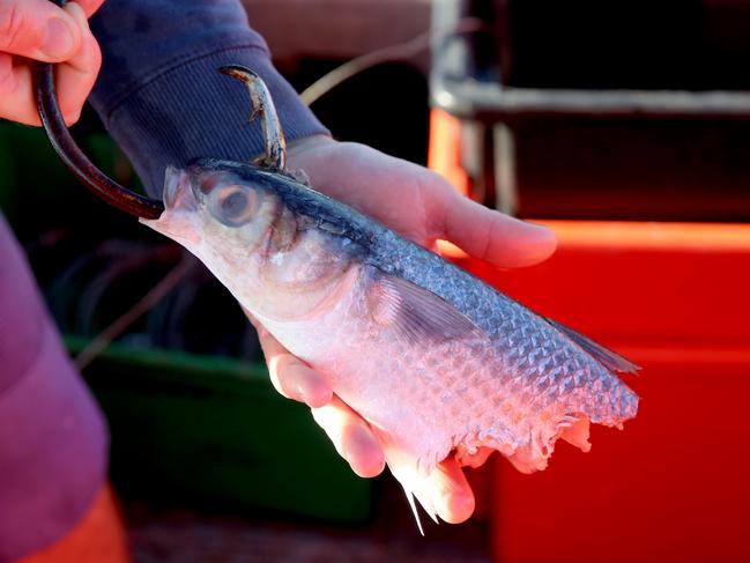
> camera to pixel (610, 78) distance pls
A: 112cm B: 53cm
A
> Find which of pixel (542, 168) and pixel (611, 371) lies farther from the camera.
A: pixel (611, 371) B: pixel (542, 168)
B
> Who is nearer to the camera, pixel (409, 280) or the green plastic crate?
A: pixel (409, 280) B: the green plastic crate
A
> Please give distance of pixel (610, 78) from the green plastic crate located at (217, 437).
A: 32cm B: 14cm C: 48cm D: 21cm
C
